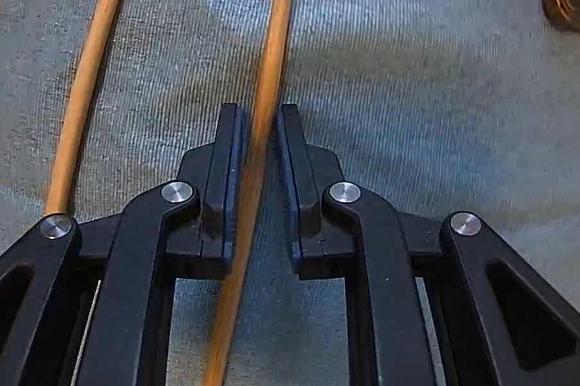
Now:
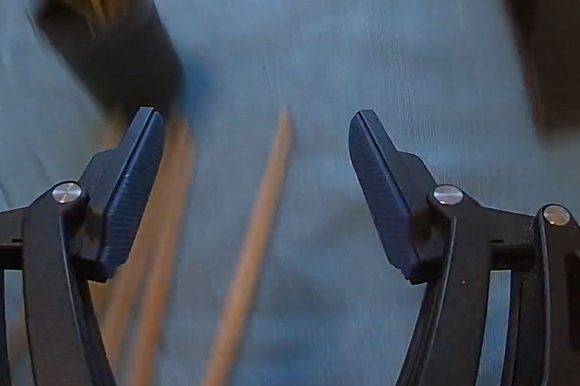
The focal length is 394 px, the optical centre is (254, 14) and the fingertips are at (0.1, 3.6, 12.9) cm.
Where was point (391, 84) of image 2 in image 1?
out of view
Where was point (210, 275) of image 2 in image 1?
[28, 141]
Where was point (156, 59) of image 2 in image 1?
out of view
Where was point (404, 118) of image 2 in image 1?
out of view
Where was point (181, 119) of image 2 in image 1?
out of view
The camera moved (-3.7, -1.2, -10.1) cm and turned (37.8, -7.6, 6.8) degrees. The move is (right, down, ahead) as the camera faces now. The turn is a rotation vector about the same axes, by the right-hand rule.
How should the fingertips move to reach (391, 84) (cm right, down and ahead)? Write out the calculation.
Same point in image 1: out of view, so can't triangulate
Estimated depth ≈ 24.8 cm
Right of the camera ≈ 9.1 cm
Down from the camera ≈ 4.7 cm
From the fingertips = (right, down, depth) − fingertips = (9.1, 4.7, 24.8) − (0.1, 3.6, 12.9) = (9.0, 1.1, 11.9) cm
Is that point where the fingertips would close? no
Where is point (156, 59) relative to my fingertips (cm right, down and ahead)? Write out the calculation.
Same point in image 1: out of view, so can't triangulate
Estimated depth ≈ 25.4 cm
Right of the camera ≈ -6.5 cm
Down from the camera ≈ 3.0 cm
From the fingertips = (right, down, depth) − fingertips = (-6.5, 3.0, 25.4) − (0.1, 3.6, 12.9) = (-6.6, -0.6, 12.5) cm
Is that point where the fingertips would close? no
